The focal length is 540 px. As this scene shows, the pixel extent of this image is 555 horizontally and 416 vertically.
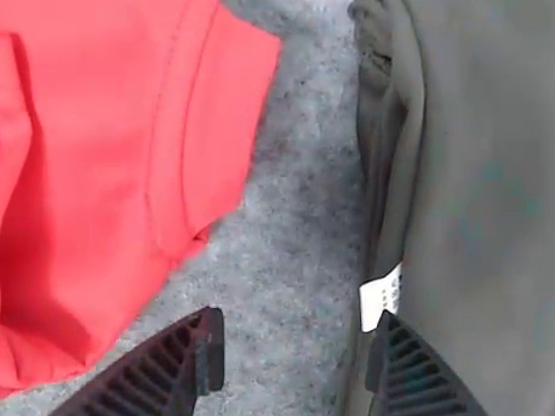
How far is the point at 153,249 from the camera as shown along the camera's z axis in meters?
0.152

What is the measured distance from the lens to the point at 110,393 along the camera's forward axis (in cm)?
9.4

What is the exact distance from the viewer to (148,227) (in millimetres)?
151

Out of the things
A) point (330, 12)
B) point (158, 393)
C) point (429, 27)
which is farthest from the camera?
point (330, 12)

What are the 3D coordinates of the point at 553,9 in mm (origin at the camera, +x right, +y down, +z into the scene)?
(74, -53, 151)

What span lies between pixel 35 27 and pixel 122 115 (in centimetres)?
3.1

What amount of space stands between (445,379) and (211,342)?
0.048m

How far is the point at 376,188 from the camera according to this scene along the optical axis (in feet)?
0.491

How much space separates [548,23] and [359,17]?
0.050 metres

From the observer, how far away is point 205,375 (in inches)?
4.58

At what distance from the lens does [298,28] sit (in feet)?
0.523

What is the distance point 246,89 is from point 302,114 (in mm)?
27

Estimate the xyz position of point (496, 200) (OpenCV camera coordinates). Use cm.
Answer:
(5.8, -0.2, 14.7)

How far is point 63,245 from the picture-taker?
5.89 inches

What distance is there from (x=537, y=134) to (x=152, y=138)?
0.102 m

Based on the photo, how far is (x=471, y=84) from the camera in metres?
0.138

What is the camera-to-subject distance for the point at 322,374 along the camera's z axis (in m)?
0.180

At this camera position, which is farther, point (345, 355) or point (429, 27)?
point (345, 355)

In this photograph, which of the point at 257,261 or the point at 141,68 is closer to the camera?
the point at 141,68

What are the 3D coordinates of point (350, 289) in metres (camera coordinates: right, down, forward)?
(0.024, 0.026, 0.176)

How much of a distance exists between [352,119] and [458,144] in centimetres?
3.8

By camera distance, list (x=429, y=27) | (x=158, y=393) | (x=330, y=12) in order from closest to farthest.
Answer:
(x=158, y=393)
(x=429, y=27)
(x=330, y=12)

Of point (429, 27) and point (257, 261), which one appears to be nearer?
point (429, 27)
